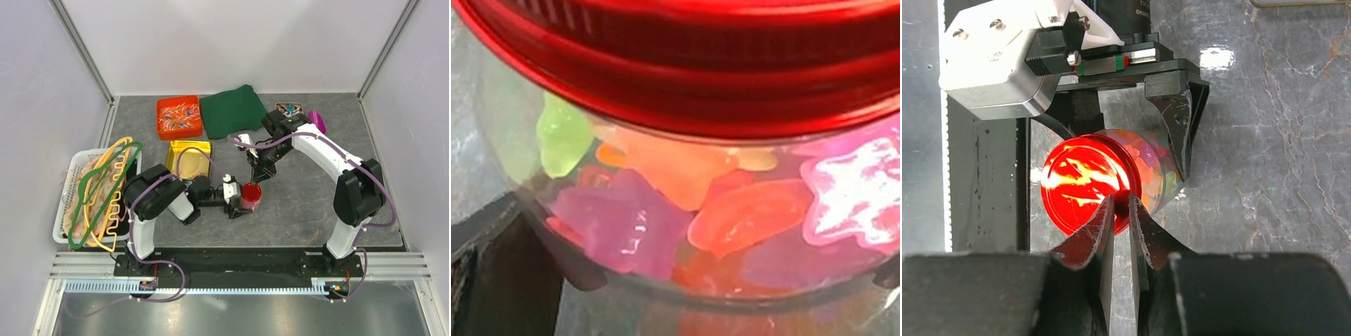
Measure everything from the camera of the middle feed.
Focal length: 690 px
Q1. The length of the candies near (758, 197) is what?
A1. 0.5 in.

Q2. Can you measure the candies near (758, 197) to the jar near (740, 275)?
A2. 0.5 in.

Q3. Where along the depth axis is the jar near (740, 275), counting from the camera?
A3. 3.0 in.

